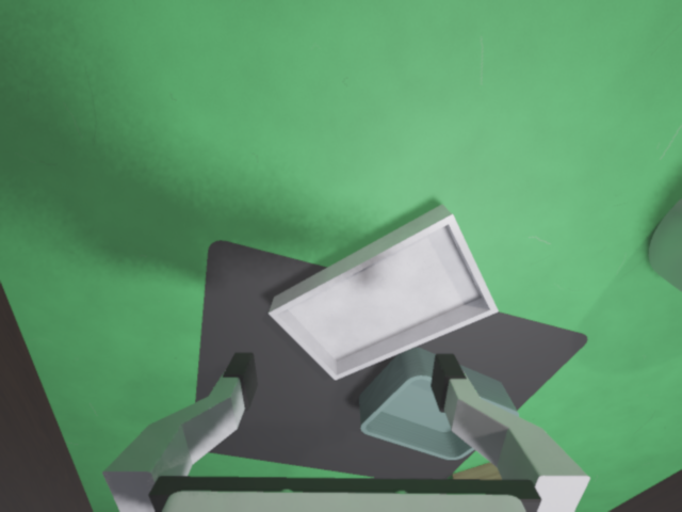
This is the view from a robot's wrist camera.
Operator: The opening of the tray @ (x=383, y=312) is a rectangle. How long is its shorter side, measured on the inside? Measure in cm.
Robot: 7.8
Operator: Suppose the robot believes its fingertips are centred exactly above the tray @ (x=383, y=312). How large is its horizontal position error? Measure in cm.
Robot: 3.0
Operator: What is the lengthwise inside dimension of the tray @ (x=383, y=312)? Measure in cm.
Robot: 13.0
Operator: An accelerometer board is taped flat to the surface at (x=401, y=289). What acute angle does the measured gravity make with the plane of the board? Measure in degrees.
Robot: 90
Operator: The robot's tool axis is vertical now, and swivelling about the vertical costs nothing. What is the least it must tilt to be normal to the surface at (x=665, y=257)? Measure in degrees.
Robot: 83
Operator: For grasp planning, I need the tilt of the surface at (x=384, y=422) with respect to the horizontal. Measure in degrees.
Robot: 90
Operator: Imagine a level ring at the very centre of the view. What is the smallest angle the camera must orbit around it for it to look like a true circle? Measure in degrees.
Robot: 30
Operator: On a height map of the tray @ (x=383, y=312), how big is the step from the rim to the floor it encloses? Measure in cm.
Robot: 1.4
